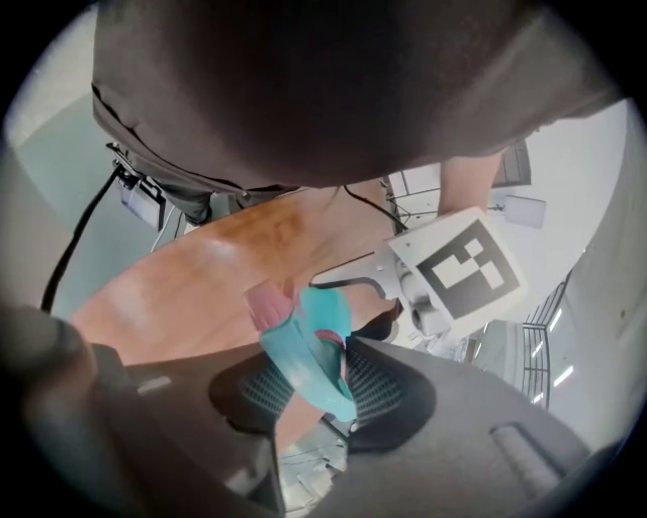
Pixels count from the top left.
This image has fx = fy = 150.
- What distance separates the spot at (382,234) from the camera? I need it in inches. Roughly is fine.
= 21
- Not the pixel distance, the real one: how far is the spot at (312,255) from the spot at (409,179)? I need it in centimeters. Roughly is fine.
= 177
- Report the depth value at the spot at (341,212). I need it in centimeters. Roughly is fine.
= 40
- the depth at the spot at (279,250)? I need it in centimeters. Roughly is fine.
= 29
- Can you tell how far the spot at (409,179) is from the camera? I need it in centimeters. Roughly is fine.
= 150
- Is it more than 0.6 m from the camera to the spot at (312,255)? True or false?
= False.
